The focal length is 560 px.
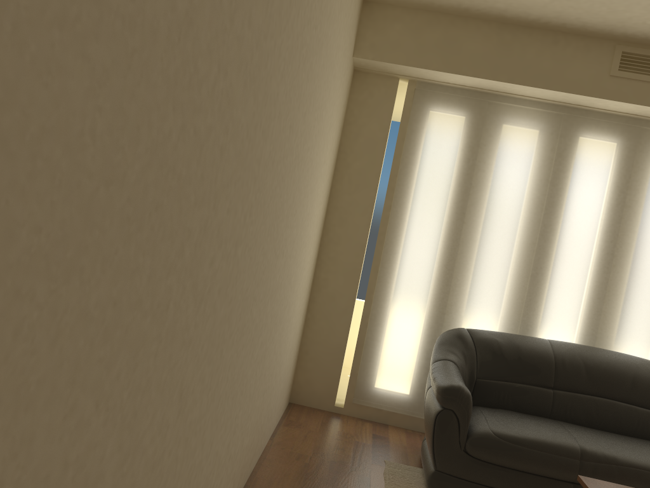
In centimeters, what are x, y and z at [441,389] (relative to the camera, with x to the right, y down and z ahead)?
(67, 84, 323)

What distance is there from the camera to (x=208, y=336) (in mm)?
1637

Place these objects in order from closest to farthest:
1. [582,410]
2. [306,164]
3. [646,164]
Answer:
[306,164], [582,410], [646,164]

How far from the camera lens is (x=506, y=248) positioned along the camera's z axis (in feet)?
13.7

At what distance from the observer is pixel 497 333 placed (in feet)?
13.0

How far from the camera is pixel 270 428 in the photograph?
353 centimetres

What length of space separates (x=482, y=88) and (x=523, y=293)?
154cm

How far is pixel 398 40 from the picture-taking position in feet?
12.9

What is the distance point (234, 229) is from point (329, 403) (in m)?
2.95

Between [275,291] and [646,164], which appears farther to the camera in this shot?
[646,164]

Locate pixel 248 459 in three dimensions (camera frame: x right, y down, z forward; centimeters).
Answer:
(-39, 109, 287)

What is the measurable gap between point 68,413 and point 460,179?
3672 millimetres

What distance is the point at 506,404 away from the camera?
12.3 feet

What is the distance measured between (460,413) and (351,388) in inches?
49.3

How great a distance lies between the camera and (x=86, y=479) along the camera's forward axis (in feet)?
3.31

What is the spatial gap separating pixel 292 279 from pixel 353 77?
1.87 m

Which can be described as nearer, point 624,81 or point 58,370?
point 58,370

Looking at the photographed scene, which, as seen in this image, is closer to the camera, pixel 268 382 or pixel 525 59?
pixel 268 382

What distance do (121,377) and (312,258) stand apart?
294 centimetres

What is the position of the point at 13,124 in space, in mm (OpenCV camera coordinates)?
(-351, -135, 634)

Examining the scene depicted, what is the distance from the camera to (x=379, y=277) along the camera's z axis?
14.0ft

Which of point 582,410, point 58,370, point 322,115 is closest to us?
point 58,370

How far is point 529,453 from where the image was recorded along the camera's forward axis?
316cm
